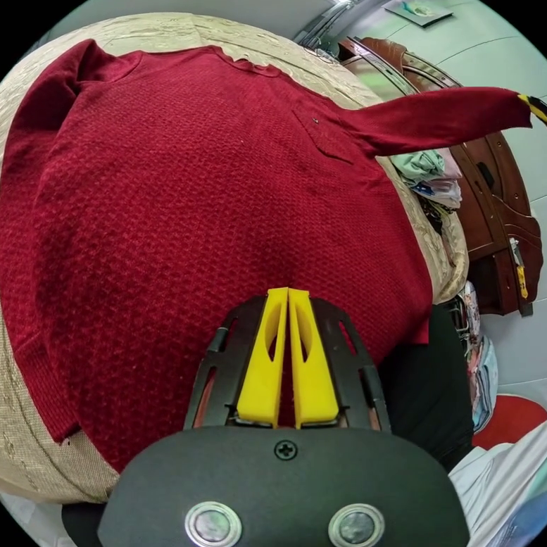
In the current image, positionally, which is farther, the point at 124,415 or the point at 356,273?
the point at 356,273

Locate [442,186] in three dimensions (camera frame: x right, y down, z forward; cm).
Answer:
(64.9, -36.3, 56.8)

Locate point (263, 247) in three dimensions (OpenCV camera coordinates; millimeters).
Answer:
(-9, -23, 176)

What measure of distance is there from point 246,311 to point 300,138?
12.02 inches

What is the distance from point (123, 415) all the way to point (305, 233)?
0.708ft

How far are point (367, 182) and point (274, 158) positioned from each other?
226 mm

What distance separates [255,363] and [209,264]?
9.1cm

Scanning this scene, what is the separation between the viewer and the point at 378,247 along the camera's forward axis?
11.05 inches

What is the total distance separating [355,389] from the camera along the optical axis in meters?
0.062

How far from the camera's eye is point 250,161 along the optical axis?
205 mm

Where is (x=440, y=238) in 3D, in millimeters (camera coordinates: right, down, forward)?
(663, -162, 622)

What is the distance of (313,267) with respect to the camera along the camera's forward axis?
197 mm

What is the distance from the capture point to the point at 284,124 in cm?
27.7

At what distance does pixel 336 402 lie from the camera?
0.059 m

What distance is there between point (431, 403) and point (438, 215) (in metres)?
0.742

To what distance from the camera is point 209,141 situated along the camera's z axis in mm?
189

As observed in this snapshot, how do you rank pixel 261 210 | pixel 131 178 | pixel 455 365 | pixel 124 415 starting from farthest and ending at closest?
pixel 455 365, pixel 261 210, pixel 131 178, pixel 124 415

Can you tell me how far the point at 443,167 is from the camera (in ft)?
1.607

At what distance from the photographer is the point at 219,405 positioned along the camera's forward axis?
0.193ft

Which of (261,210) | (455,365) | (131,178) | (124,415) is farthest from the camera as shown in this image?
(455,365)

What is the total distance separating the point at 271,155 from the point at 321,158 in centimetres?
11.0

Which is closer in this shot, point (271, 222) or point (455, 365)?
point (271, 222)
